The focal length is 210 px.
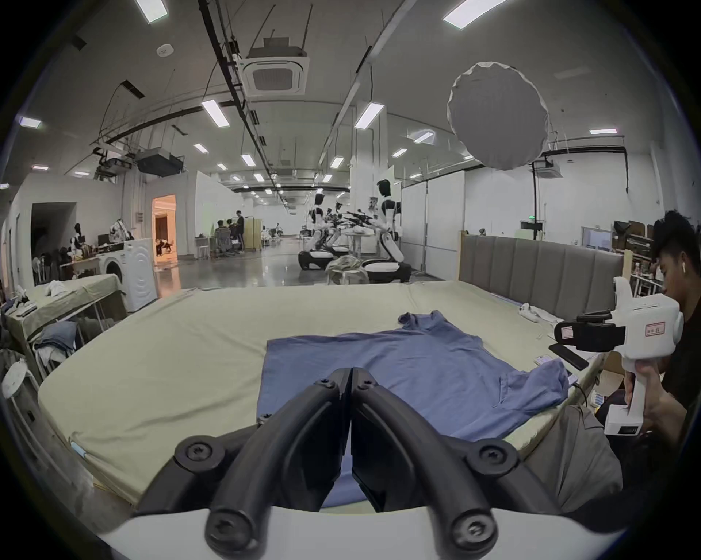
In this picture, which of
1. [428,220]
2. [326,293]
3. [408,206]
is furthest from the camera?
[408,206]

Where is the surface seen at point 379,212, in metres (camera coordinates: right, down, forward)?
(0.413, -0.989, 2.841)

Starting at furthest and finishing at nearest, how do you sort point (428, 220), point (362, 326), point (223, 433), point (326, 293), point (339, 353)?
point (428, 220) > point (326, 293) > point (362, 326) > point (339, 353) > point (223, 433)

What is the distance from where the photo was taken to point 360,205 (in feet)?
20.225

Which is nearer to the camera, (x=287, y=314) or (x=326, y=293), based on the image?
(x=287, y=314)

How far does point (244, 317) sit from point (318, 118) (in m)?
7.822

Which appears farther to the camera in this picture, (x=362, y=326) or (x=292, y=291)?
(x=292, y=291)

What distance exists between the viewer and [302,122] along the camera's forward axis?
235.68 inches

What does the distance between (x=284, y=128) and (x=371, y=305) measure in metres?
8.376

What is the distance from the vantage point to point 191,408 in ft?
0.896

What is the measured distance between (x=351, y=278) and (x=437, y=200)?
2462 millimetres

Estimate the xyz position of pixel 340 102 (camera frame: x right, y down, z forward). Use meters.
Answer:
(-0.335, -5.723, 5.002)

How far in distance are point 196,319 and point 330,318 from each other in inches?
21.42

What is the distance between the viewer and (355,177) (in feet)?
19.597

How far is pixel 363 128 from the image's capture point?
4226mm

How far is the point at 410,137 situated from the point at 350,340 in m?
8.868

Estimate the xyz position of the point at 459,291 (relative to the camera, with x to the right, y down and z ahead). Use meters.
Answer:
(0.648, 0.064, 1.127)

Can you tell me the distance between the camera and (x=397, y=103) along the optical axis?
505.4cm

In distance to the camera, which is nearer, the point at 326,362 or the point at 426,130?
the point at 326,362

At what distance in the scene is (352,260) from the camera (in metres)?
1.865

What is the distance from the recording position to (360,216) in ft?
8.491

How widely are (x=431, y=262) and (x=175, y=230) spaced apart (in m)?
7.858

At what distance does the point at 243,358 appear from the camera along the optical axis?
1.538 ft
